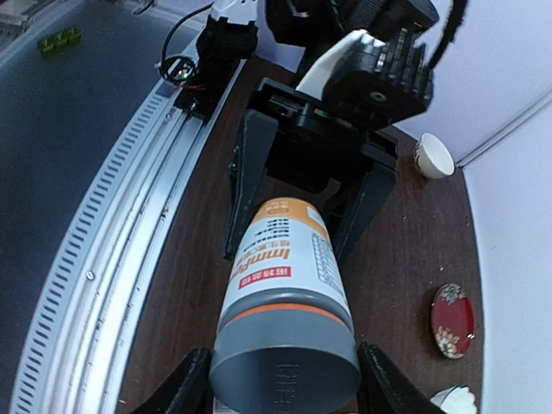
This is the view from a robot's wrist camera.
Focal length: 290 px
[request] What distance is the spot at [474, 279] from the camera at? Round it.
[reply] about 59 cm
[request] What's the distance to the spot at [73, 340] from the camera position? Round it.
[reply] about 26 cm
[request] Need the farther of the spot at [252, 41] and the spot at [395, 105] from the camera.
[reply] the spot at [252, 41]
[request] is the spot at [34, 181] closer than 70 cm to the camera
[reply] yes
